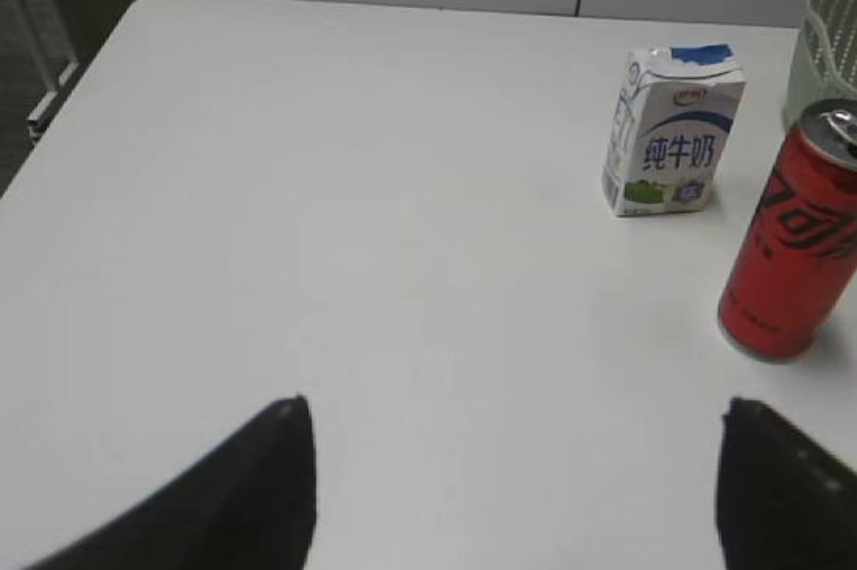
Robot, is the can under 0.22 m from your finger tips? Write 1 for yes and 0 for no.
0
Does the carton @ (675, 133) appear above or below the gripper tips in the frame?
above
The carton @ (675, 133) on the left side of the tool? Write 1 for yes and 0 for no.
0
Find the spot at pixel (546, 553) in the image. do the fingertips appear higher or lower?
higher
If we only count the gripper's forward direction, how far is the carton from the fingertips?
0.350 m
